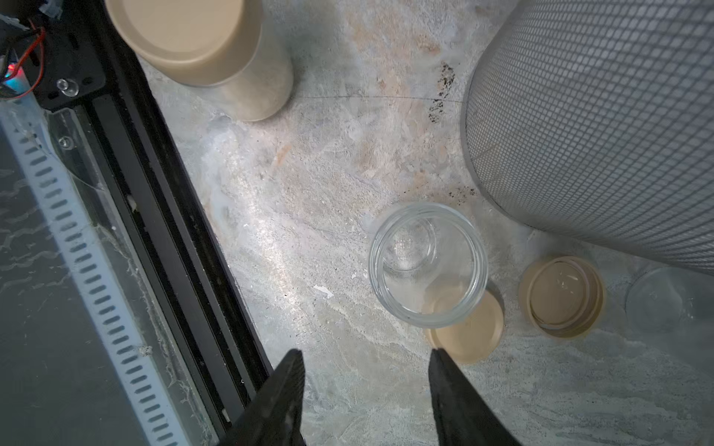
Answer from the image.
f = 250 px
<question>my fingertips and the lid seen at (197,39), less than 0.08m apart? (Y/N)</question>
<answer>N.</answer>
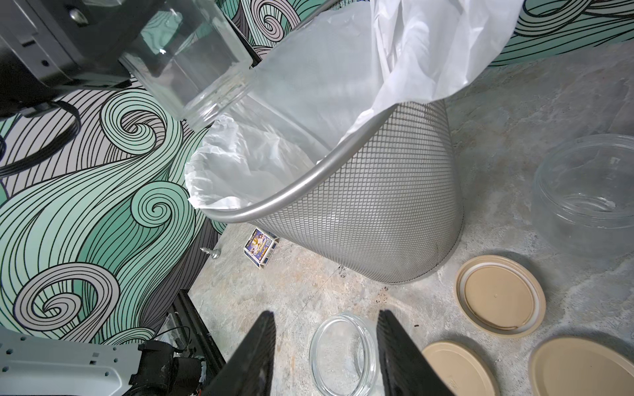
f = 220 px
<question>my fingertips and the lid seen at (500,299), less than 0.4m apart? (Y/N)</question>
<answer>Y.</answer>
